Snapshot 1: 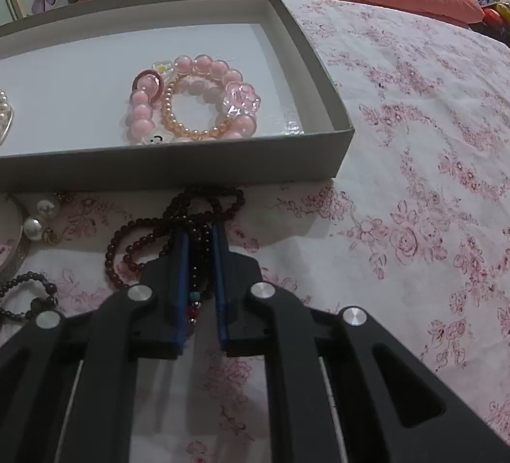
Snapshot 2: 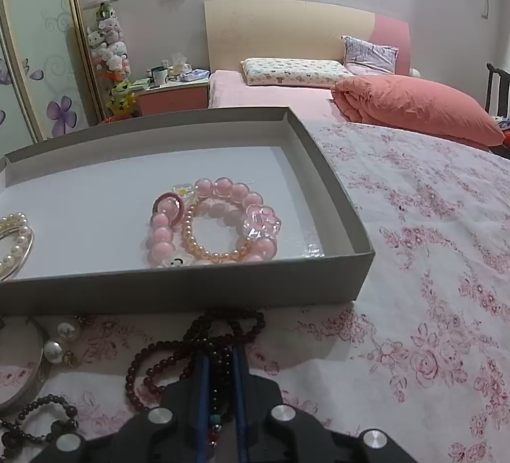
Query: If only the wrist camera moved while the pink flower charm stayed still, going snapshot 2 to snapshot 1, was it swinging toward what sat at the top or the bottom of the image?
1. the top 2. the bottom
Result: 2
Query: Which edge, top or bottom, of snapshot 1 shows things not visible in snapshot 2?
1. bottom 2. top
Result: 1
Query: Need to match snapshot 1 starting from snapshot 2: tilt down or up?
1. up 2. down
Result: 2
